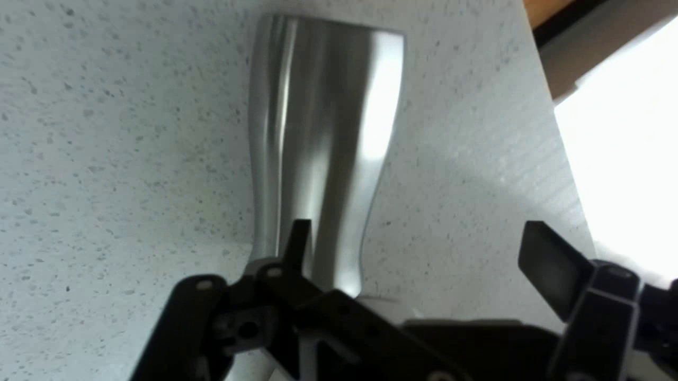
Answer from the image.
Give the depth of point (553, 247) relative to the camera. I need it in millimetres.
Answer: Somewhere near 136 mm.
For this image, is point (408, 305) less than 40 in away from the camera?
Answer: Yes
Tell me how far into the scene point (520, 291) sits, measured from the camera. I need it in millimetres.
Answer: Its depth is about 414 mm.
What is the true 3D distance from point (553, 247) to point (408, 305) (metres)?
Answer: approx 0.244 m
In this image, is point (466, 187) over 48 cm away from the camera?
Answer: No
